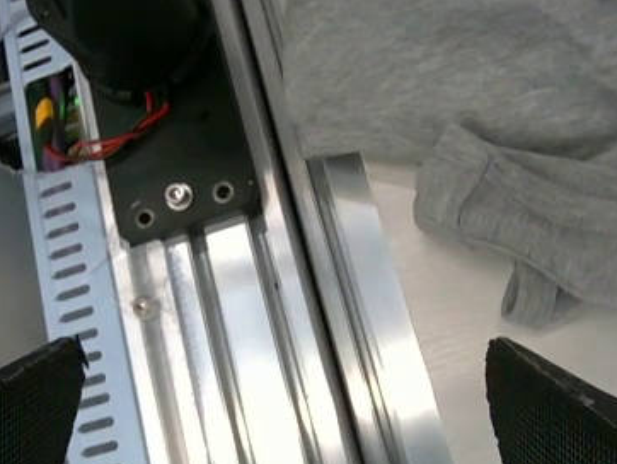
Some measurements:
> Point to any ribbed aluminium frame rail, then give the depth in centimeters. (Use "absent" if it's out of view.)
column 213, row 411, 30 centimetres
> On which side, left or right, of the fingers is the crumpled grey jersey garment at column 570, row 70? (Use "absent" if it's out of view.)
right
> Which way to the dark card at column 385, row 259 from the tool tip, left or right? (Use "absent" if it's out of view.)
absent
